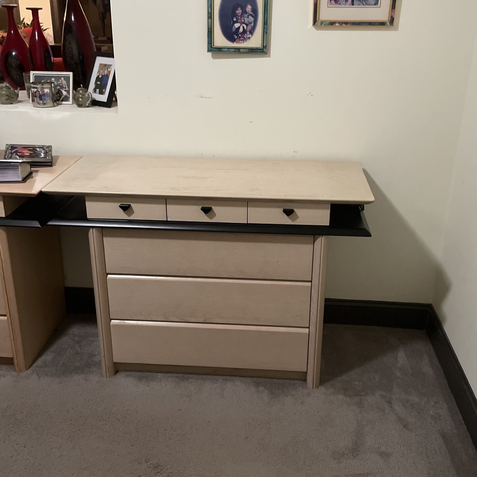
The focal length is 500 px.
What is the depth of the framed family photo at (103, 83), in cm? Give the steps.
Edges: (107, 52), (99, 106)
Actual size ≈ 23.8 cm
Apparent size = sqrt((107 - 99)^2 + (106 - 52)^2) = 55 px
Distance = focal length * actual size / apparent size = 500 * 23.8 / 55 = 216.4 cm
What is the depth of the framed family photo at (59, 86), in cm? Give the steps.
Edges: (30, 81), (72, 81)
Actual size ≈ 18.8 cm
Apparent size = 72 - 30 = 42 px
Distance = focal length * actual size / apparent size = 500 * 18.8 / 42 = 223.8 cm
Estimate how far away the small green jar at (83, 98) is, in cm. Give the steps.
Edges: (82, 87), (82, 107)
Actual size ≈ 8.8 cm
Apparent size = 107 - 87 = 20 px
Distance = focal length * actual size / apparent size = 500 * 8.8 / 20 = 220.0 cm
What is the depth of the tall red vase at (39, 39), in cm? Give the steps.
Edges: (36, 7), (42, 71)
Actual size ≈ 28.9 cm
Apparent size = sqrt((42 - 36)^2 + (71 - 7)^2) = 64 px
Distance = focal length * actual size / apparent size = 500 * 28.9 / 64 = 225.8 cm
